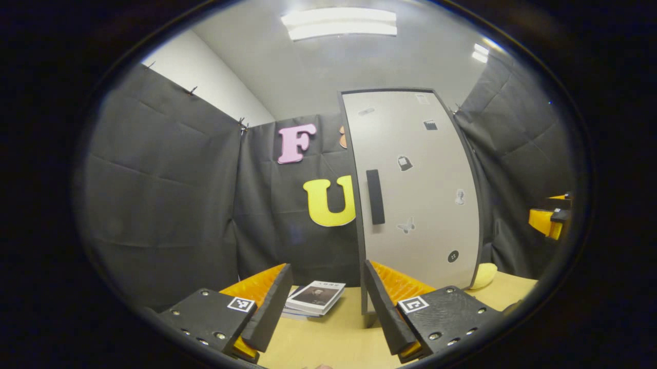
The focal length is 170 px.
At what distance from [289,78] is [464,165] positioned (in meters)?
2.420

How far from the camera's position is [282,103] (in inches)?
95.42

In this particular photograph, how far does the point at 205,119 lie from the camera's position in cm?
83.7

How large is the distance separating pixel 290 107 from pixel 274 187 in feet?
7.275

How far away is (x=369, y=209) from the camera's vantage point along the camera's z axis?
16.64 inches

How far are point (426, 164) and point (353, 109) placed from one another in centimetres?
32.1

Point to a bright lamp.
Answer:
(339, 22)

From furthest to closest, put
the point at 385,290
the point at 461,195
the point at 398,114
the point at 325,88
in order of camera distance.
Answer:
the point at 325,88 → the point at 398,114 → the point at 461,195 → the point at 385,290

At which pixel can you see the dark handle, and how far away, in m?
(375, 197), 0.416 m

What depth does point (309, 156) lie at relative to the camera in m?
1.122

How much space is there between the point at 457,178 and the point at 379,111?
1.177ft

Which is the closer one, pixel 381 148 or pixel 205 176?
pixel 381 148

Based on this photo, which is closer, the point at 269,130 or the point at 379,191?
the point at 379,191

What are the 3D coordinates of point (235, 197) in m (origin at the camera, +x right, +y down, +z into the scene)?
(-0.655, 0.094, 1.047)

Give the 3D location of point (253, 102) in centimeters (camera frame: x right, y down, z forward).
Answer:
(-112.7, -145.9, 203.5)

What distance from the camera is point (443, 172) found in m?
0.402

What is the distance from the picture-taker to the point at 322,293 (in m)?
0.585

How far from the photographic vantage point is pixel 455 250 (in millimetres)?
339

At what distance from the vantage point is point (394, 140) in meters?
0.456
